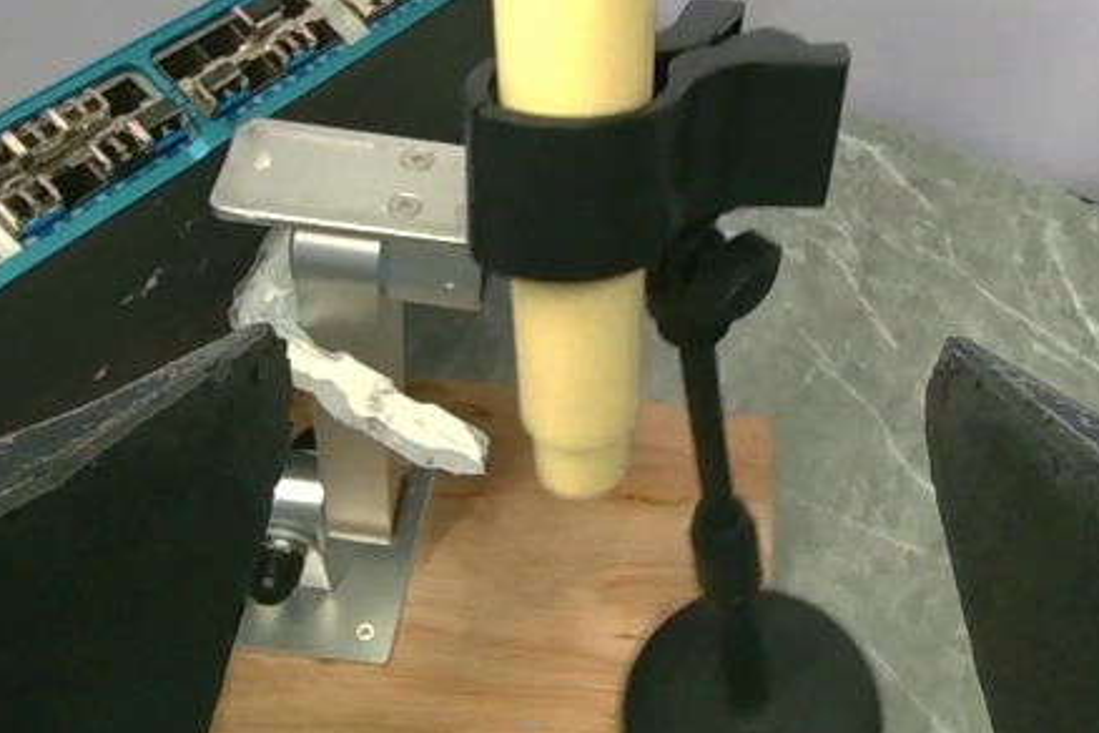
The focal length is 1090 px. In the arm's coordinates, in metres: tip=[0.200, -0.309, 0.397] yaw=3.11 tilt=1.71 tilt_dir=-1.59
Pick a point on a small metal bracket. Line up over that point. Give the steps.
Small metal bracket: pixel (339, 244)
Where the gripper would land: below the picture
Gap right in the picture: about -0.081 m
Gap up in the picture: about 0.136 m
Picture right, in the arm's axes = (cos(yaw), sin(yaw)) = (cos(3.11), sin(3.11)) = (-1.000, 0.032)
Picture up, in the arm's axes = (-sin(yaw), cos(yaw)) = (-0.032, -1.000)
Move = gap right * picture right + gap up * picture up = -0.081 * (-1.000, 0.032) + 0.136 * (-0.032, -1.000) = (0.077, -0.139) m
New position = tip + move = (0.200, -0.309) + (0.077, -0.139) = (0.277, -0.448) m
Length of the move = sqrt(0.077^2 + (-0.139)^2) = 0.159 m
Lined up already (within 0.02 m)? 0.159 >= 0.02, so no
